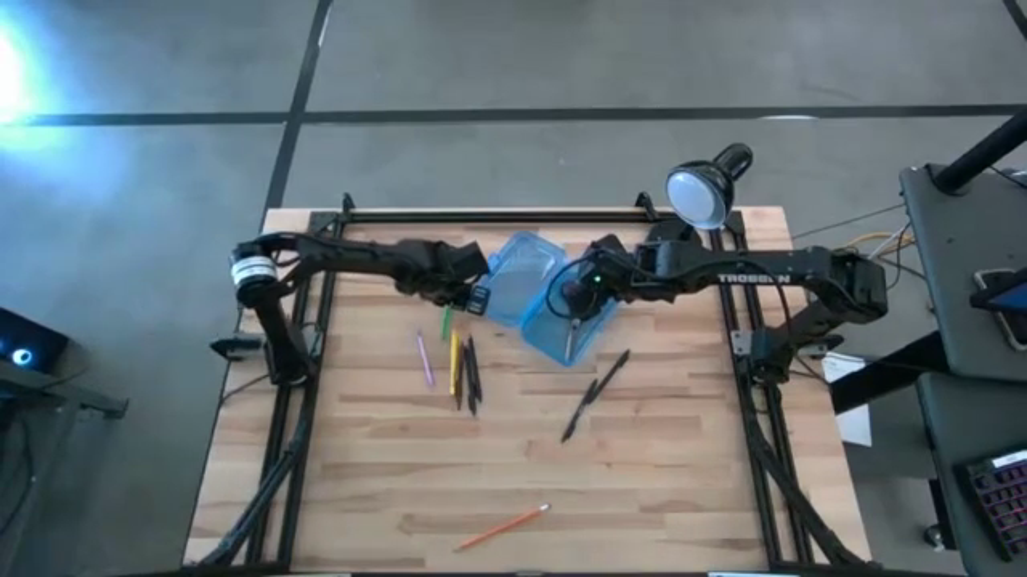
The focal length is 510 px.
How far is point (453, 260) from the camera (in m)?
0.892
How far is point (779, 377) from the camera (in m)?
0.925
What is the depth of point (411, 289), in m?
0.892
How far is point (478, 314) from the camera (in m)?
0.999
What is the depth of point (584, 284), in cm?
88.7
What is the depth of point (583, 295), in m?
0.881
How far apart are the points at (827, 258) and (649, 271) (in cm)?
23.7
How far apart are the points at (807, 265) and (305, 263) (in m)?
0.673
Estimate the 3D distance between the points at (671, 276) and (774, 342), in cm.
30.0
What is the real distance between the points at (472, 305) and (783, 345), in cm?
55.6
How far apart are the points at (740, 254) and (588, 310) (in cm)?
27.0
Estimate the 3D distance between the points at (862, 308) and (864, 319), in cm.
3.4
